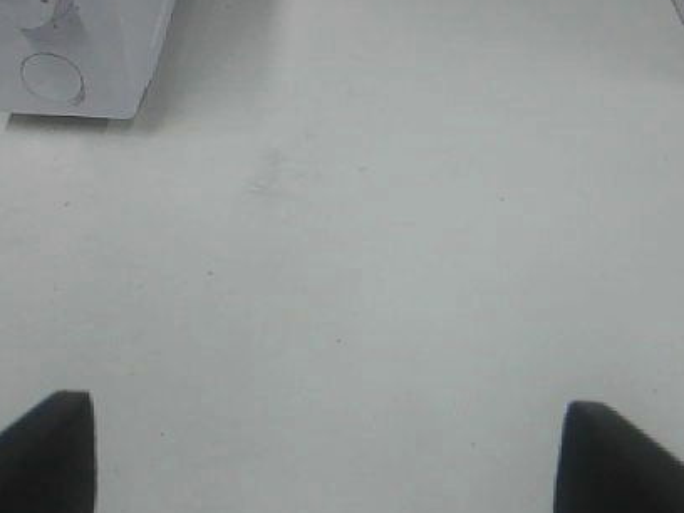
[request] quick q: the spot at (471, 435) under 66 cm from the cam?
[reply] yep
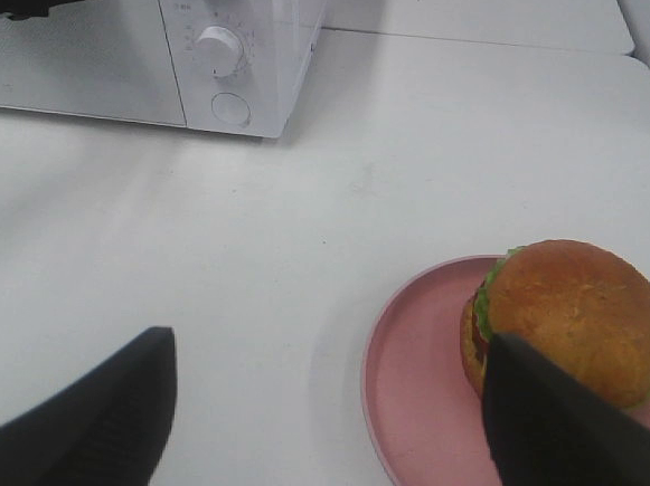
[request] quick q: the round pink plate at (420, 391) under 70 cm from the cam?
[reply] yep
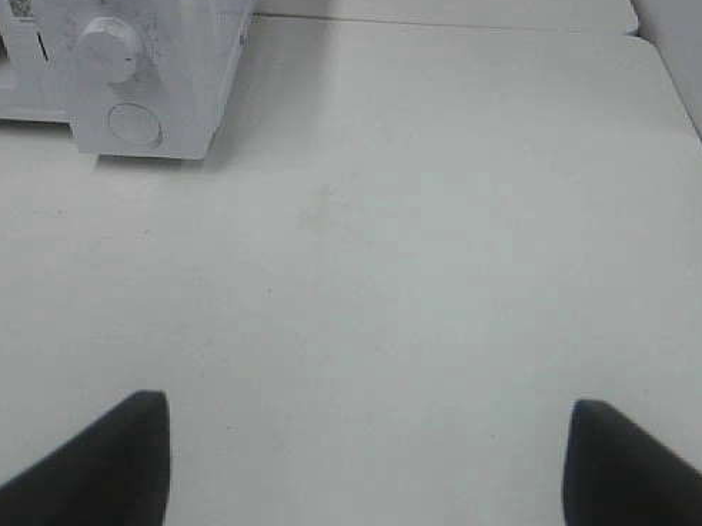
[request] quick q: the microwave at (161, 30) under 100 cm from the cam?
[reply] yep
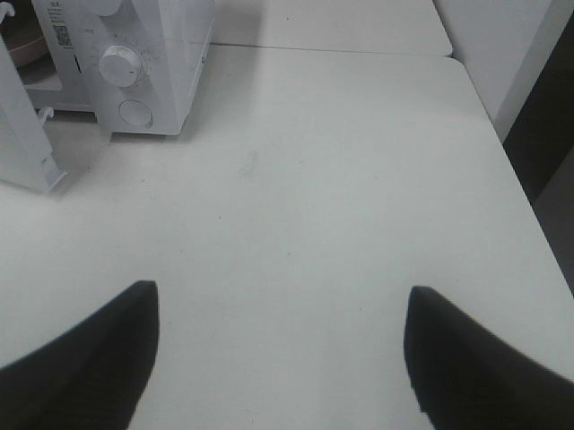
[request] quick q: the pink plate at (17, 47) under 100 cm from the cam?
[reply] yep
